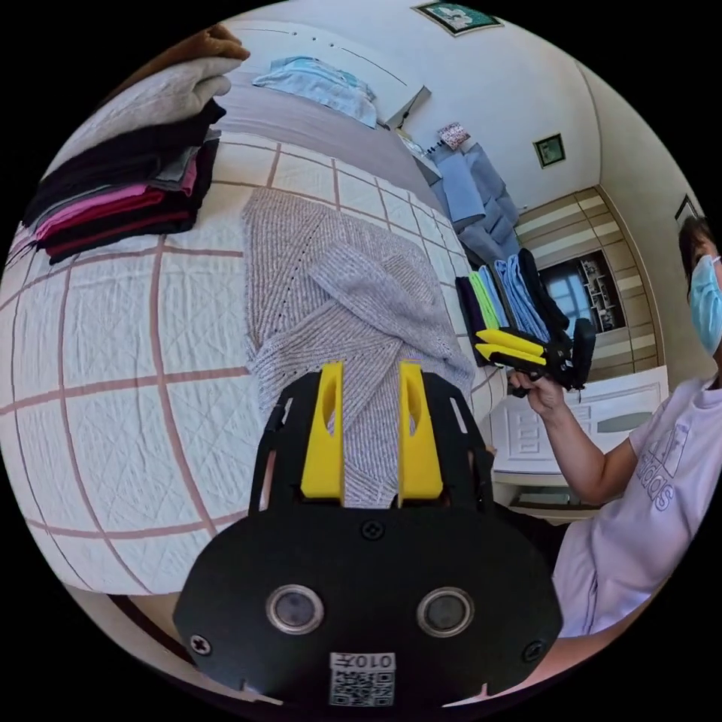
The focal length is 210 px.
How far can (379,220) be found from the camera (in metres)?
0.59

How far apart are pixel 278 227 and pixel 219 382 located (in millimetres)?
319

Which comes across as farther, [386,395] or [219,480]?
[386,395]

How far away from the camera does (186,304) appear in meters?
0.24

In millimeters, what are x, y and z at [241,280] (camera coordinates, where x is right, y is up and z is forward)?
(-210, 150, 306)

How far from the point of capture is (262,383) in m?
0.28

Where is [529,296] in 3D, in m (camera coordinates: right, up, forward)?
(0.614, 0.268, 0.611)

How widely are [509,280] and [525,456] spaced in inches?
90.93

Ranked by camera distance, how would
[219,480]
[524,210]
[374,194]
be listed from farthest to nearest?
[524,210] > [374,194] > [219,480]

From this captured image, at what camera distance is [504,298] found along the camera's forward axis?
26.13 inches

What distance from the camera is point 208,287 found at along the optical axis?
0.885ft

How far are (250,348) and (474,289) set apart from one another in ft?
2.77

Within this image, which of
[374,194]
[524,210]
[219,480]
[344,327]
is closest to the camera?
[219,480]

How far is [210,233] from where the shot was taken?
27.4cm

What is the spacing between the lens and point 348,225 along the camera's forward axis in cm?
46.8

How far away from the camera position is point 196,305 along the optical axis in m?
0.26

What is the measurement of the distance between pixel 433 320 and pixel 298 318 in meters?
0.39

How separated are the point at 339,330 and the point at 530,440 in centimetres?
262.8

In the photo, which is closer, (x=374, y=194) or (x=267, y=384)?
(x=267, y=384)

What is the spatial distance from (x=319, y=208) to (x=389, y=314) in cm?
31.9

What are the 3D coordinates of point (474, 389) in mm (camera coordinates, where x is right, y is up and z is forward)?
(424, -77, 742)

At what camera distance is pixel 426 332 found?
533 millimetres

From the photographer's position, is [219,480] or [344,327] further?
[344,327]
